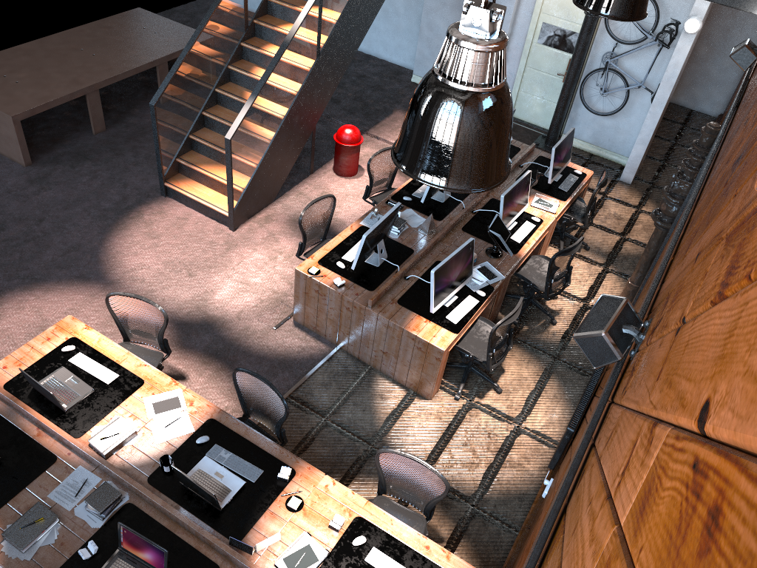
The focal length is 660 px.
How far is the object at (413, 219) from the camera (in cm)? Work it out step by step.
Edges: (401, 211), (420, 224)
Physical span: about 26.8 cm
Span in pixels = sqrt((420 - 401)^2 + (224 - 211)^2) = 23 px
Depth = focal length * physical span / span in pixels = 660 * 26.8 / 23 = 769.0 cm
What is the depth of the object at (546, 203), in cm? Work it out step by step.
Edges: (532, 199), (558, 207)
Physical span: about 33.1 cm
Span in pixels = sqrt((558 - 532)^2 + (207 - 199)^2) = 27 px
Depth = focal length * physical span / span in pixels = 660 * 33.1 / 27 = 809.1 cm
